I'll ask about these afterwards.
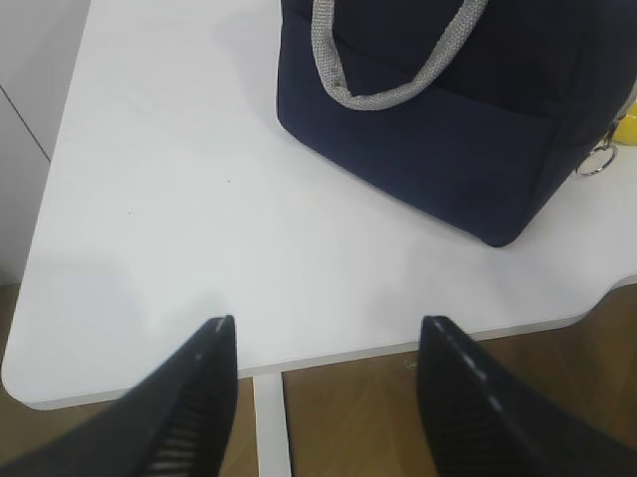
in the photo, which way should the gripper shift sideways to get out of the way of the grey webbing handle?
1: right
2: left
2
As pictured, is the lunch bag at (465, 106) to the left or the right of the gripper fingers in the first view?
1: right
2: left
1
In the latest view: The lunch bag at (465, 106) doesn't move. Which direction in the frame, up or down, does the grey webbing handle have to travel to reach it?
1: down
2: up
1
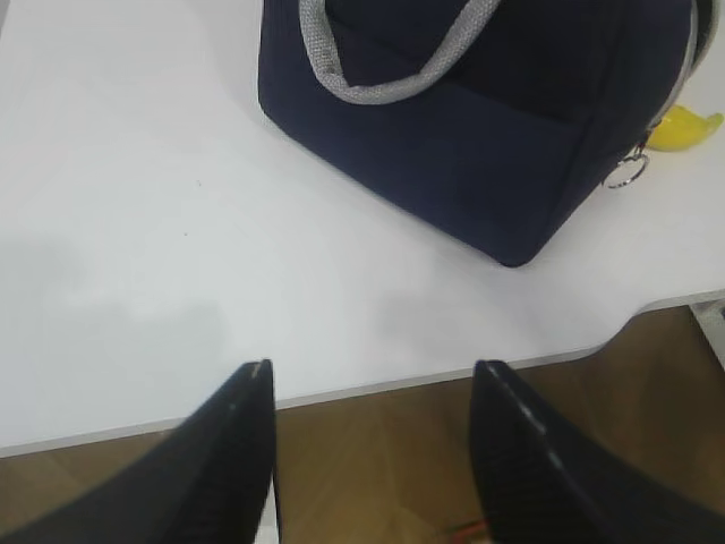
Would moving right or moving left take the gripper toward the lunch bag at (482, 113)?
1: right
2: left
1
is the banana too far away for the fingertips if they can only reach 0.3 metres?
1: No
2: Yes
2
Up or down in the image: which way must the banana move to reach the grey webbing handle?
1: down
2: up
2
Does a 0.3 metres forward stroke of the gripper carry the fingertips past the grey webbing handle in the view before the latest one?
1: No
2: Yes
2
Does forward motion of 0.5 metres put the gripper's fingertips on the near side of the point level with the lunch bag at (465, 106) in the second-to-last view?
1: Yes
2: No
2
